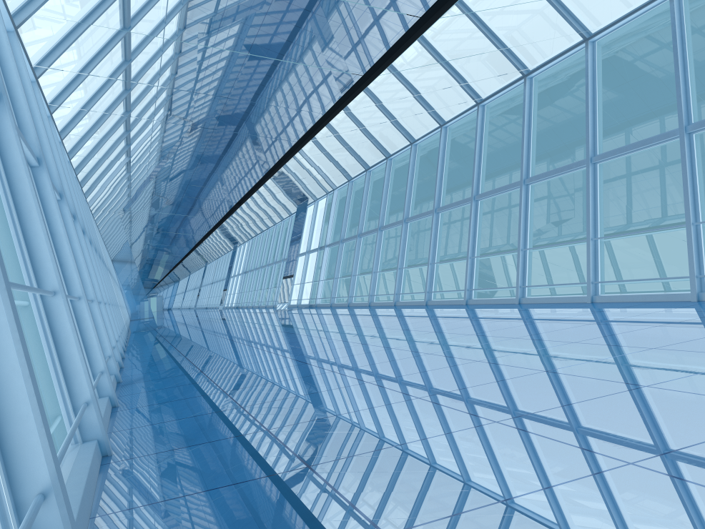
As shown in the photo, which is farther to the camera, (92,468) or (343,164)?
(343,164)

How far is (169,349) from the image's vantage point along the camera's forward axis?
1211 centimetres

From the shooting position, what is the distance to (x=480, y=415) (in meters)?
3.71

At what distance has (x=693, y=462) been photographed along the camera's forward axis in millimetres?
2543

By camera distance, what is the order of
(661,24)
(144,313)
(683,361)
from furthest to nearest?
(661,24) → (144,313) → (683,361)

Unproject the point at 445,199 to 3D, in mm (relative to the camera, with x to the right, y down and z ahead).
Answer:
(5974, -4082, 39340)

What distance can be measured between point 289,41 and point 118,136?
663 centimetres

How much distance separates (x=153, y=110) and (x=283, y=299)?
638 inches

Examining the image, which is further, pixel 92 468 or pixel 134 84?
pixel 134 84

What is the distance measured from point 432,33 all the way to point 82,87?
19.7ft

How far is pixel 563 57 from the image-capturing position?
11350 mm

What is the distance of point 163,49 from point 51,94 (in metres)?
3.40

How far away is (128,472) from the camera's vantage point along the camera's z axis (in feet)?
11.7

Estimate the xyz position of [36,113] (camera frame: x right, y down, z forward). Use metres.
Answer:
(-4.05, -1.87, 7.56)

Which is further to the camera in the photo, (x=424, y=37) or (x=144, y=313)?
(x=144, y=313)

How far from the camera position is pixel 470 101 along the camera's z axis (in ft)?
44.6

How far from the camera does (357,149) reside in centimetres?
1550

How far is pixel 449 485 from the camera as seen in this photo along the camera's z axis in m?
2.68

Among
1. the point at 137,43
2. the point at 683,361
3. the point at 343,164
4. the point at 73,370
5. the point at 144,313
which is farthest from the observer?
the point at 144,313

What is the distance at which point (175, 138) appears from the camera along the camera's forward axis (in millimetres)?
12378

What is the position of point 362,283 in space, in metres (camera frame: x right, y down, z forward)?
(0.58, 1.00, 38.23)

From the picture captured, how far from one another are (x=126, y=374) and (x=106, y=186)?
11.1 meters

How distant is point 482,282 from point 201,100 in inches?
1223
